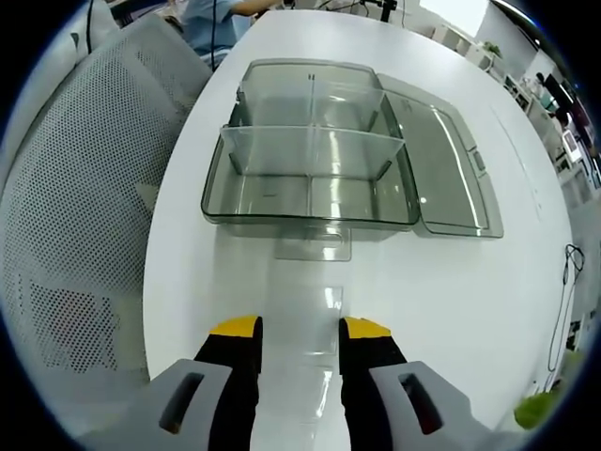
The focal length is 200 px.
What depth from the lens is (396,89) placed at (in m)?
0.15

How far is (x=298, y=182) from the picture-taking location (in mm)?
144

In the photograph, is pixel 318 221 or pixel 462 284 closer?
pixel 318 221

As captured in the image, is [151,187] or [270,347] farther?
[151,187]

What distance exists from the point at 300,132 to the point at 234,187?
6.4cm

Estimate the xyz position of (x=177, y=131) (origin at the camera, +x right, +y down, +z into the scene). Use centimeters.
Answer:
(-14.6, -11.7, 18.1)

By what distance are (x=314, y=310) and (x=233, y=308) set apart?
5.4 cm

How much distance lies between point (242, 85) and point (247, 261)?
12.8 cm

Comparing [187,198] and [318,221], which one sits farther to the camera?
[187,198]

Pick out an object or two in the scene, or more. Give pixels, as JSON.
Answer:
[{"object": "grey mesh chair", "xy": [75, 216]}]

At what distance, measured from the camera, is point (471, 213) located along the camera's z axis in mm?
119

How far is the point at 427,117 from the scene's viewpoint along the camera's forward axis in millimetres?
144

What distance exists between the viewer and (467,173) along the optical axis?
13.2 centimetres

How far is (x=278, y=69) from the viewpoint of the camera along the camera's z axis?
13.9cm

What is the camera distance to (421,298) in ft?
0.41

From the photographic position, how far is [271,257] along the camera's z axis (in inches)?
5.14

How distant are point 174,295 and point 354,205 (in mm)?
150

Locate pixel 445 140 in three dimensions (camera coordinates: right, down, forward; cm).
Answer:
(13.9, -8.6, 13.9)
